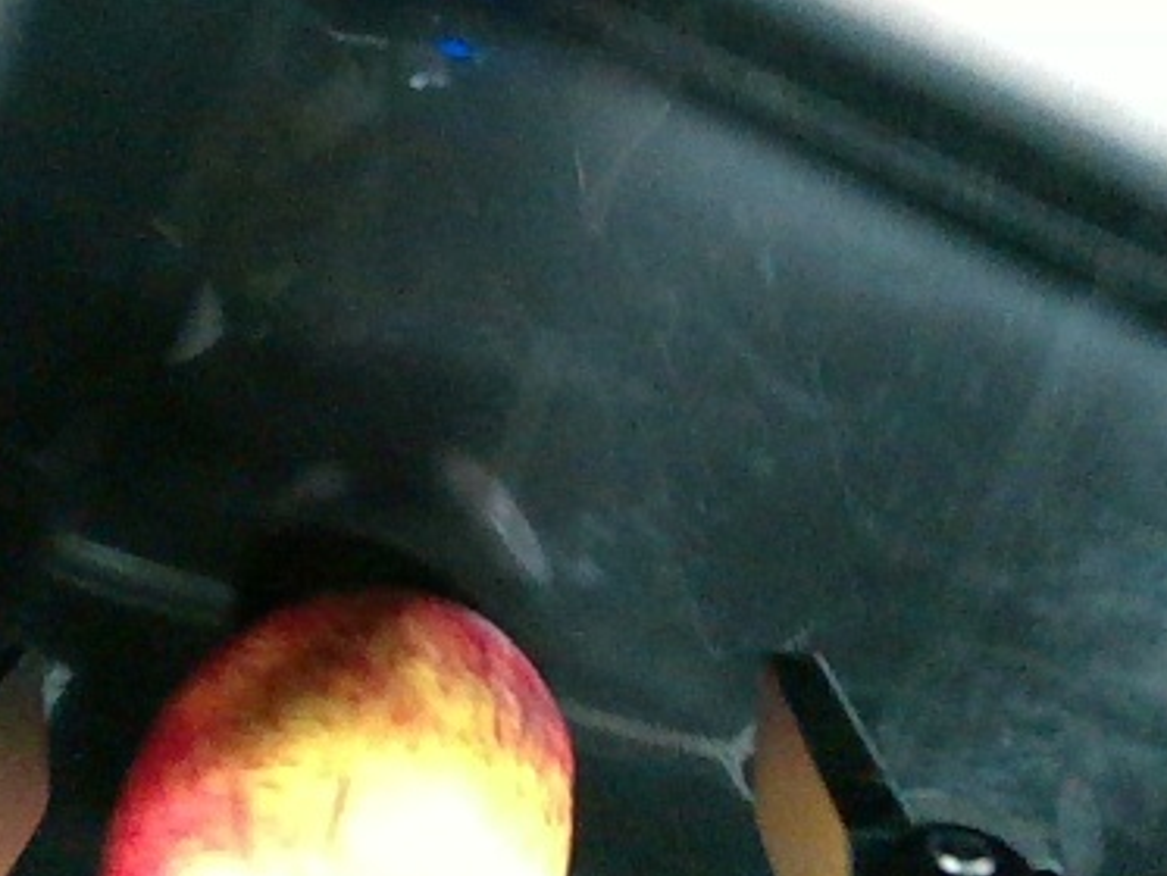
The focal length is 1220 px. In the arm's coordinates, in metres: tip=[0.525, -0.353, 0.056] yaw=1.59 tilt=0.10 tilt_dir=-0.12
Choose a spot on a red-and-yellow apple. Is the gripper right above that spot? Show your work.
Red-and-yellow apple: pixel (342, 811)
Spot straight below the gripper: (408, 657)
Gap right in the image ≈ -0.008 m
Gap up in the image ≈ -0.011 m
Image right, in the arm's axes = (cos(yaw), sin(yaw)) = (cos(1.59), sin(1.59)) = (-0.019, 1.000)
Image up, in the arm's axes = (-sin(yaw), cos(yaw)) = (-1.000, -0.019)
Move = gap right · image right + gap up · image up = -0.008 · (-0.019, 1.000) + (-0.011) · (-1.000, -0.019) = (0.011, -0.008) m
New position = tip + move = (0.525, -0.353) + (0.011, -0.008) = (0.536, -0.361) m
Distance to move = √(0.011² + (-0.008)²) = 0.014 m
Lined up (within 0.02 m)? 0.014 < 0.02, so yes
